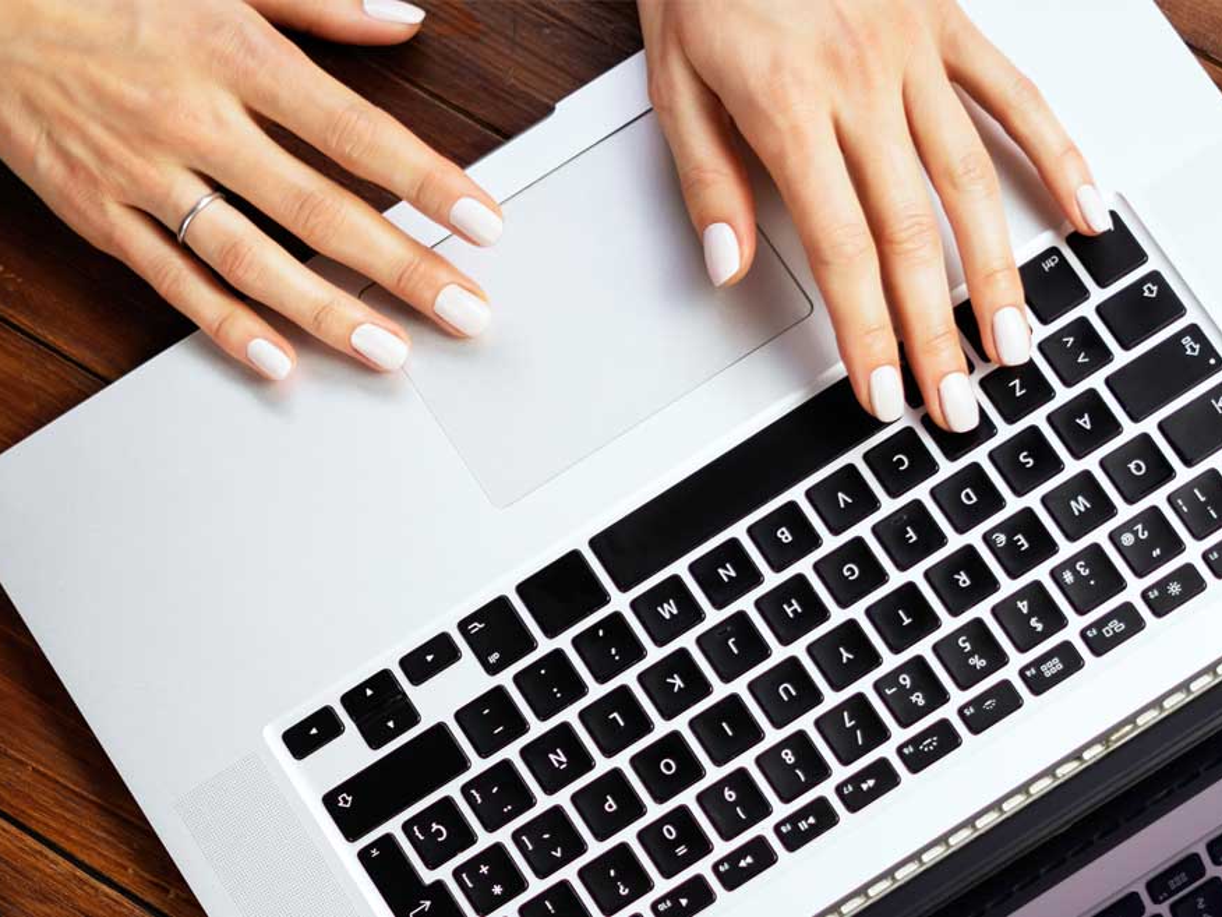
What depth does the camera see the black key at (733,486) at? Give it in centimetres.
Approximately 52.8 centimetres.
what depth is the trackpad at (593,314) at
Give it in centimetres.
Estimated at 53.9 centimetres.
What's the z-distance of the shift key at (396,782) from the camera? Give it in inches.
It's roughly 20.8 inches from the lens.
